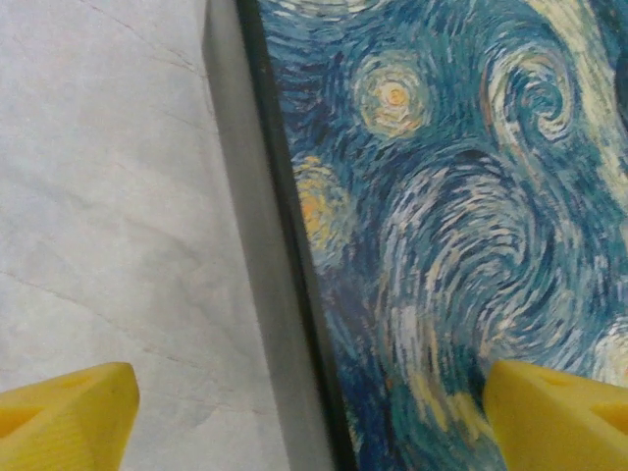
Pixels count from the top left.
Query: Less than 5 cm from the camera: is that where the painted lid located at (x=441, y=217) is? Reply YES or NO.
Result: NO
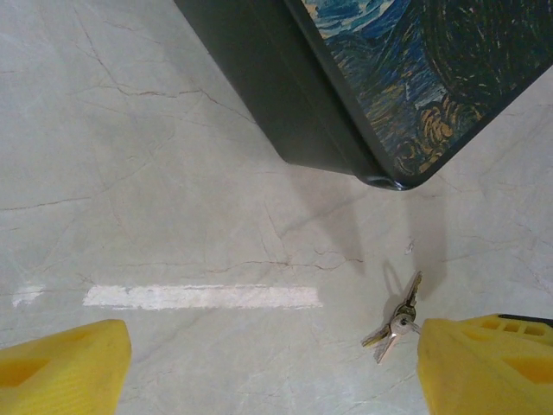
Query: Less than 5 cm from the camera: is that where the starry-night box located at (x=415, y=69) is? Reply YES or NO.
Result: NO
